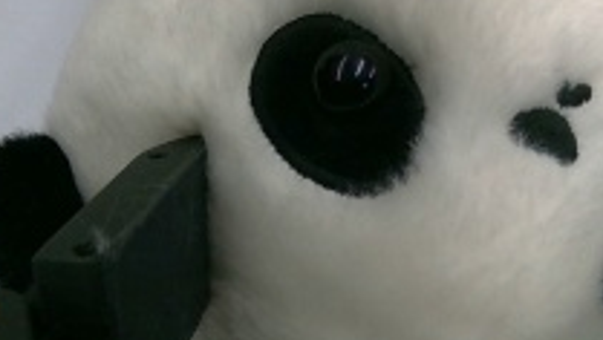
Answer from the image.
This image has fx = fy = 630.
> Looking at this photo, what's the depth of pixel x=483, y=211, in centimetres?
approx. 7.5cm
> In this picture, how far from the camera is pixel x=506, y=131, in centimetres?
approx. 7.4cm
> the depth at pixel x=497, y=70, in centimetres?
approx. 7.3cm
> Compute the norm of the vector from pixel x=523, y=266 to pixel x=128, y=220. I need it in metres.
approx. 0.046m
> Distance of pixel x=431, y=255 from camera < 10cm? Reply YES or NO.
YES
